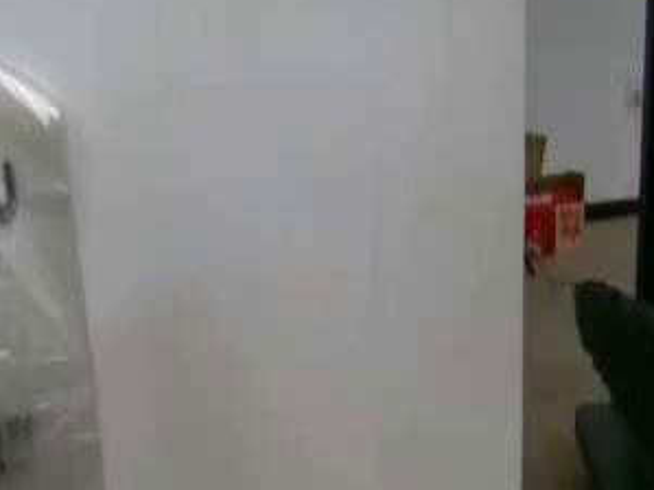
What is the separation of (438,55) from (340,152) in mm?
93

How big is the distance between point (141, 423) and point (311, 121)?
0.23 m

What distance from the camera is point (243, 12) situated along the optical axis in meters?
0.54

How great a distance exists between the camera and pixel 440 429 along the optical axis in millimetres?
609

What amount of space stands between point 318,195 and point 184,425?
0.573 feet

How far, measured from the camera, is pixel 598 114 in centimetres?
290.3

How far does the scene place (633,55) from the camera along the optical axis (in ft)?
9.59

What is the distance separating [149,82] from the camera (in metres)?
0.53

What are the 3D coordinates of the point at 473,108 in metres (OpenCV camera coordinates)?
(0.110, -0.079, 0.583)

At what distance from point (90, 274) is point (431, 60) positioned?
0.957 feet

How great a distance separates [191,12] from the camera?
527 millimetres

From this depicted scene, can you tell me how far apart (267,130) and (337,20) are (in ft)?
0.27

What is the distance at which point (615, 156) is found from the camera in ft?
9.67

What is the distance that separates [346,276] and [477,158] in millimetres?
124

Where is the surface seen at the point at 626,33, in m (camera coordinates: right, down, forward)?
(1.099, -0.589, 2.913)

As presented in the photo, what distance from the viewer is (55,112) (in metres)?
0.51

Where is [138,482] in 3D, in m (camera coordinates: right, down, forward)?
(-0.154, 0.146, 0.558)

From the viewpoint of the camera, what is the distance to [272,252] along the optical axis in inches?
22.09
